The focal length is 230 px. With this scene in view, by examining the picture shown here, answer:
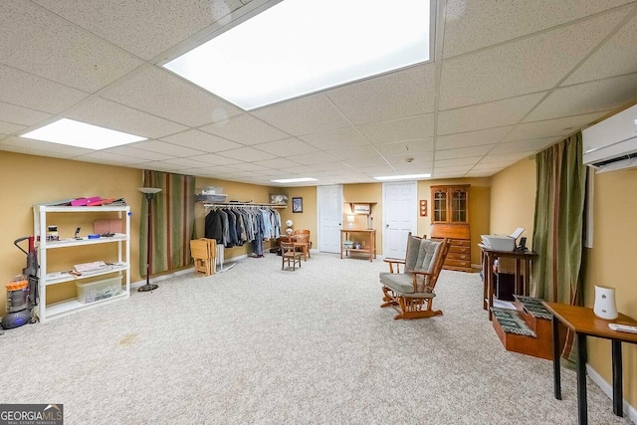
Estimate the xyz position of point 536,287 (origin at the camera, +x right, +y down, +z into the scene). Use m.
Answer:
(2.57, 0.88, 2.71)

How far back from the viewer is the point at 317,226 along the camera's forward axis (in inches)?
303

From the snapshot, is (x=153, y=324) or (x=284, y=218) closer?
(x=153, y=324)

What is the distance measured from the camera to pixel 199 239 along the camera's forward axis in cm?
534

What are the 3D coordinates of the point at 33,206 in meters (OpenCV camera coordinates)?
(-3.86, -0.08, 3.12)

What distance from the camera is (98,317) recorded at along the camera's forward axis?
3076 millimetres

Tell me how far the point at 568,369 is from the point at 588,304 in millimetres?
608

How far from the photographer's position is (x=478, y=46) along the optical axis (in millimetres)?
1056

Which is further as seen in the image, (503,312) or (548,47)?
(503,312)

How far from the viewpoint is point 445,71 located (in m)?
1.25

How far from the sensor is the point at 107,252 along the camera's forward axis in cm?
396

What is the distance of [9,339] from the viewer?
251cm

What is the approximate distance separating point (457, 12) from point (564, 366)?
300 centimetres

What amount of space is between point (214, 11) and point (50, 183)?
13.7 feet

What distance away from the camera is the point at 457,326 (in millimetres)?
2760

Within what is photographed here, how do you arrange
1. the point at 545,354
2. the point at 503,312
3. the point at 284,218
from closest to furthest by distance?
the point at 545,354 < the point at 503,312 < the point at 284,218

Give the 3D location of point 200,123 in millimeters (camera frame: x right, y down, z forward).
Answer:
(-1036, -778, 2020)

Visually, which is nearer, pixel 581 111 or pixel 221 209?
pixel 581 111

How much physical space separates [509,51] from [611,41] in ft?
1.31

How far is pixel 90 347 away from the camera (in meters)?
2.37

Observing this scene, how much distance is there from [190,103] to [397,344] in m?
2.87

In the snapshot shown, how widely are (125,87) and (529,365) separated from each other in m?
3.81

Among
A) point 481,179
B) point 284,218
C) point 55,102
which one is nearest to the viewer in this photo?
point 55,102
